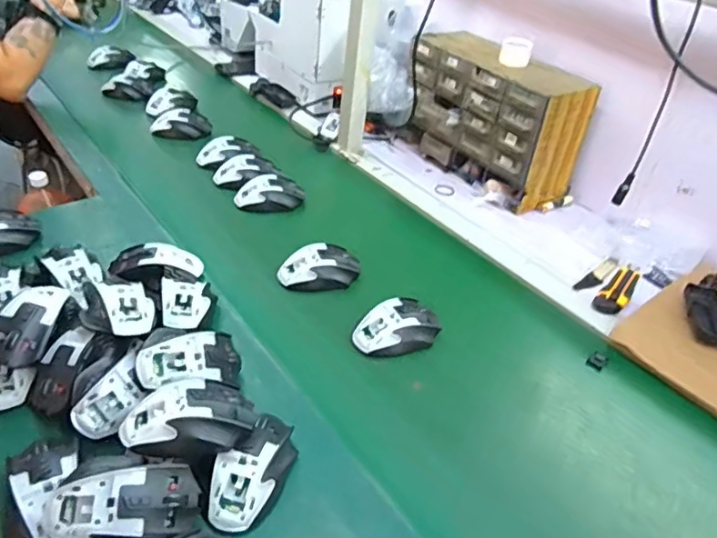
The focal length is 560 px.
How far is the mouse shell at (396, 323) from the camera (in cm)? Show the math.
Endpoints: (350, 340), (437, 318)
Physical size ≈ 11.4 cm
Size in the image = √((437 − 350)² + (340 − 318)²) = 90 px
Distance from the camera = focal length × physical size ÷ size in the image = 560 × 11.4 ÷ 90 = 70.9 cm
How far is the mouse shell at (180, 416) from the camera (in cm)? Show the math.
Endpoints: (133, 408), (252, 431)
Physical size ≈ 11.3 cm
Size in the image = √((252 − 133)² + (431 − 408)²) = 121 px
Distance from the camera = focal length × physical size ÷ size in the image = 560 × 11.3 ÷ 121 = 52.3 cm
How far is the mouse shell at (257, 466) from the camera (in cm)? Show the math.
Endpoints: (275, 416), (218, 532)
Physical size ≈ 12.1 cm
Size in the image = √((275 − 218)² + (532 − 416)²) = 129 px
Distance from the camera = focal length × physical size ÷ size in the image = 560 × 12.1 ÷ 129 = 52.5 cm
